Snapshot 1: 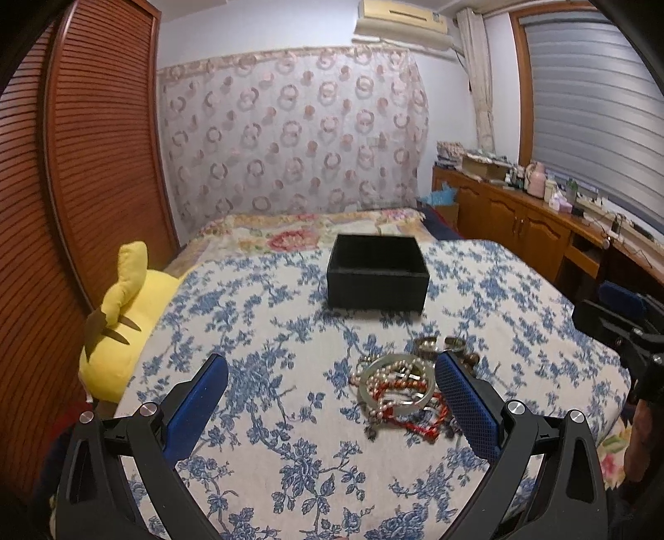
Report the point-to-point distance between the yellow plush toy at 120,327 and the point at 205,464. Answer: 1.5 ft
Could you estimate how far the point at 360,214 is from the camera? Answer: 4.9 ft
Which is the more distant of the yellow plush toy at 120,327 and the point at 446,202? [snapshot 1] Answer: the point at 446,202
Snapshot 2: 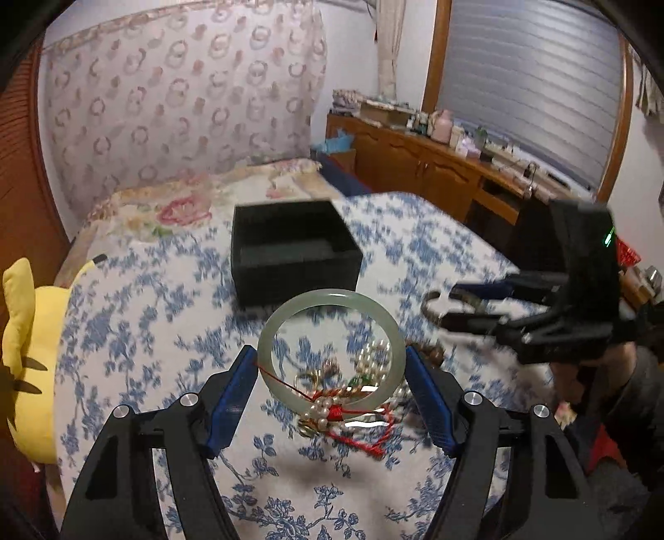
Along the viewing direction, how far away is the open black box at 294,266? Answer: 0.8 ft
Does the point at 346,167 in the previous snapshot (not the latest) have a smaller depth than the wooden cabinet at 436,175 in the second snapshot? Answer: nope
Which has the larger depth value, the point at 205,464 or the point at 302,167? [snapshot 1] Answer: the point at 302,167
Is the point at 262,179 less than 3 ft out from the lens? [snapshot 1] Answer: nope
